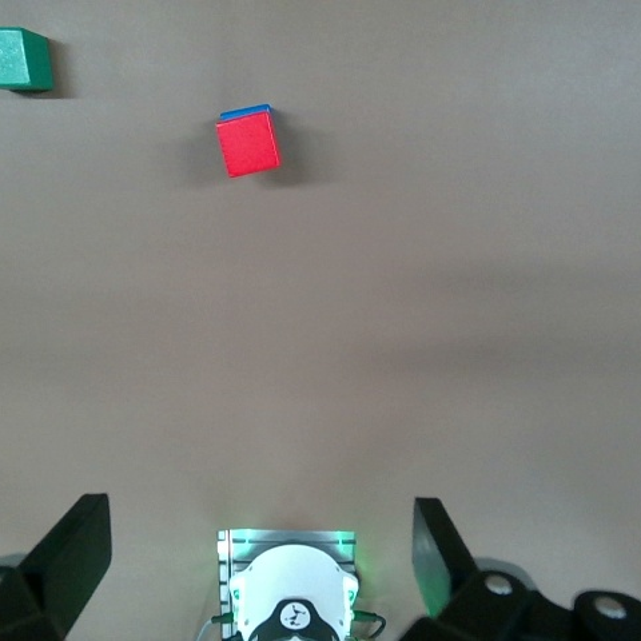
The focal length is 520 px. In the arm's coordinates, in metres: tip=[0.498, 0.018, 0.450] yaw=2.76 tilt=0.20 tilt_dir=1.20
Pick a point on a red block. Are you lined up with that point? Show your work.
Red block: at (249, 143)
Going straight down, the gripper lands at: (286, 252)
Gap right in the image: about -0.031 m
Gap up in the image: about 0.117 m
Image right, in the arm's axes = (cos(yaw), sin(yaw)) = (cos(2.76), sin(2.76)) = (-0.928, 0.372)
Image up, in the arm's axes = (-sin(yaw), cos(yaw)) = (-0.372, -0.928)
Move = gap right * image right + gap up * image up = -0.031 * (-0.928, 0.372) + 0.117 * (-0.372, -0.928) = (-0.015, -0.120) m
New position = tip + move = (0.498, 0.018) + (-0.015, -0.120) = (0.483, -0.102) m
Distance to move = sqrt((-0.015)^2 + (-0.120)^2) = 0.121 m
Lined up (within 0.02 m)? 0.121 >= 0.02, so no
